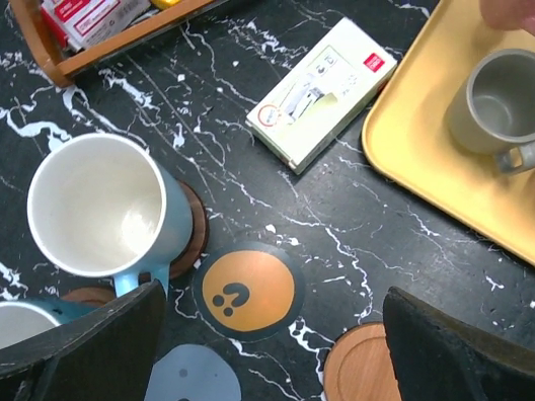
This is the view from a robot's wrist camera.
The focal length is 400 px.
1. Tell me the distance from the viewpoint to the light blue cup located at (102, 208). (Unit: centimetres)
The light blue cup located at (102, 208) sits about 28.8 cm away.
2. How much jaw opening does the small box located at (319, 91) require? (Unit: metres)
Close to 0.058 m.
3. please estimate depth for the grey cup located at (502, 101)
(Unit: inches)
Estimated at 12.3 in.
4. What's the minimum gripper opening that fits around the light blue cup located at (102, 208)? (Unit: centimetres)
I'd estimate 10.2 cm.
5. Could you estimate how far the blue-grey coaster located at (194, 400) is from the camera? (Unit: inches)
Approximately 12.5 in.
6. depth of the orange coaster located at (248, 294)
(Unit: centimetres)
It's 32.4 cm away.
